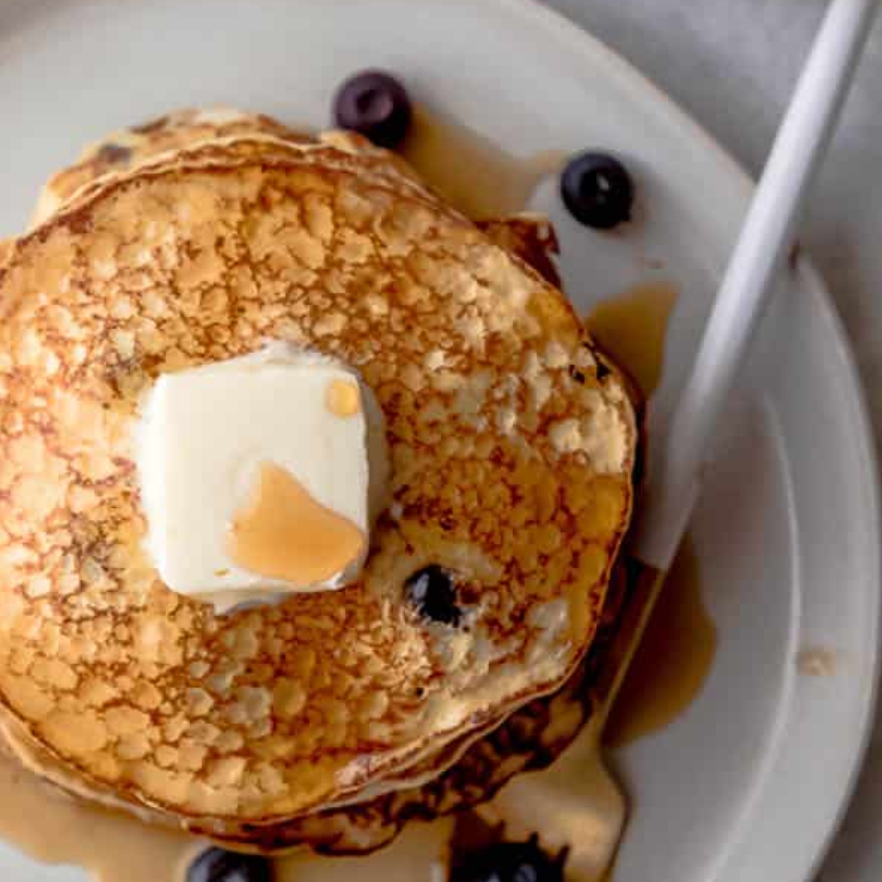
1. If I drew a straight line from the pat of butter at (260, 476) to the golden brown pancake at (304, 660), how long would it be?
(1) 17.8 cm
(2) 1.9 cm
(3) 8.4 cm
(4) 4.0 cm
4
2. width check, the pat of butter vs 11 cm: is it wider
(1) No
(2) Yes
1
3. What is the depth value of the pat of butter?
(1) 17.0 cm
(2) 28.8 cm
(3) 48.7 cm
3
